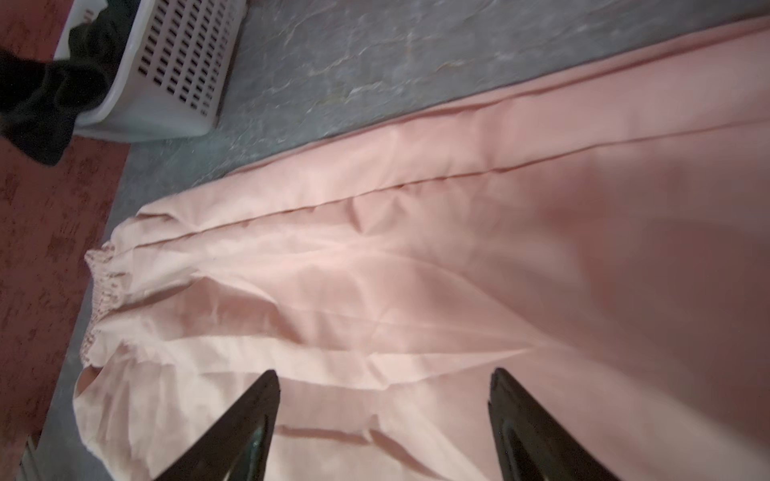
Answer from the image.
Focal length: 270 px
In this picture, the black cloth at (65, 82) is left of the gripper or right?
left
To have my jaws aim straight at the white perforated basket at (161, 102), which way in my camera view: up or down?
up
How far in the gripper's pointing direction does the white perforated basket lie beyond the fingertips?
10.0 inches
